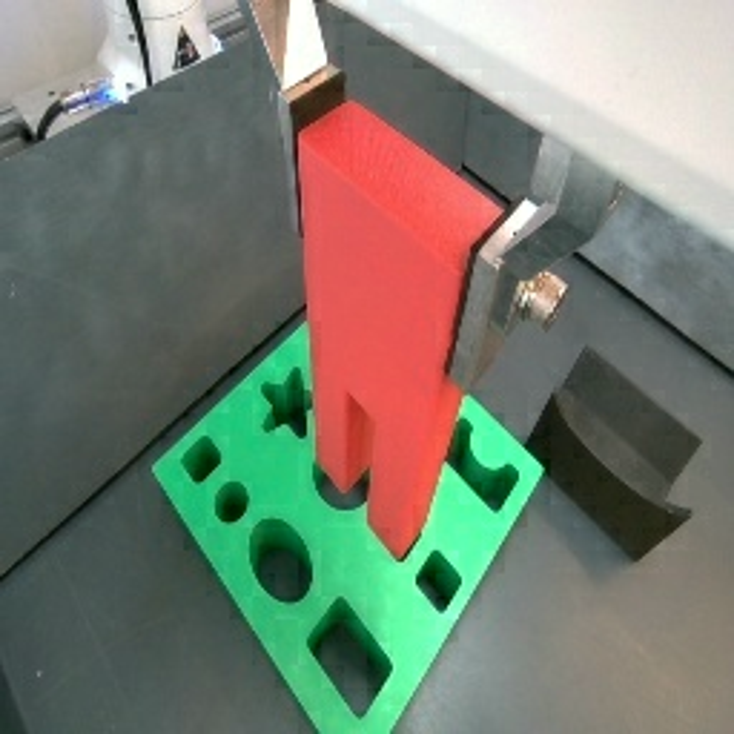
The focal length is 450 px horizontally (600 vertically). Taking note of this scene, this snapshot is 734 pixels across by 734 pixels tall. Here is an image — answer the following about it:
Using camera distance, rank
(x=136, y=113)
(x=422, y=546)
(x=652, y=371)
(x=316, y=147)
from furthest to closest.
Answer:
1. (x=652, y=371)
2. (x=136, y=113)
3. (x=422, y=546)
4. (x=316, y=147)

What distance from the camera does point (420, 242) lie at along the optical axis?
4.70 inches

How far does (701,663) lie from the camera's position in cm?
35.0

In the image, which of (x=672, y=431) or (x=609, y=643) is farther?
(x=672, y=431)

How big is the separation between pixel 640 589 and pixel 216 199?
46.6 centimetres

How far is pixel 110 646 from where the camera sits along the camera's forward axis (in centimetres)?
33.8

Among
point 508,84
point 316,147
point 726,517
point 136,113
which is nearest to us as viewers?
point 508,84

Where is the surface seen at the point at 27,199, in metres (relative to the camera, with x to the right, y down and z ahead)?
(-0.244, -0.095, 0.328)

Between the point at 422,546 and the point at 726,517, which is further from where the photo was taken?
the point at 726,517

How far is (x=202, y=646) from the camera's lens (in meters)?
0.34

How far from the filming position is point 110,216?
14.76 inches

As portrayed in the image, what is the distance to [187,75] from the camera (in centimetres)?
38.6

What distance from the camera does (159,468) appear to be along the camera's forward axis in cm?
35.4

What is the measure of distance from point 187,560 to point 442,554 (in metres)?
0.21

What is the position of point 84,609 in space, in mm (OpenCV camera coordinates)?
(-215, 141, 350)

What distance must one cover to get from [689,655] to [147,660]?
42.1cm

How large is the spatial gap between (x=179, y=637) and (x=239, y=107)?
1.174 ft

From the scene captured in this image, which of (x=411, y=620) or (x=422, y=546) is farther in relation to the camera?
(x=422, y=546)

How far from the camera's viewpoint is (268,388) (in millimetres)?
402

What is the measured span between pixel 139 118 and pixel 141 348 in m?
0.15

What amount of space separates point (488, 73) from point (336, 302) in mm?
97

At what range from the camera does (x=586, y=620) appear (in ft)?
1.18

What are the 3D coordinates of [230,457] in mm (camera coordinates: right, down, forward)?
(-103, 53, 361)
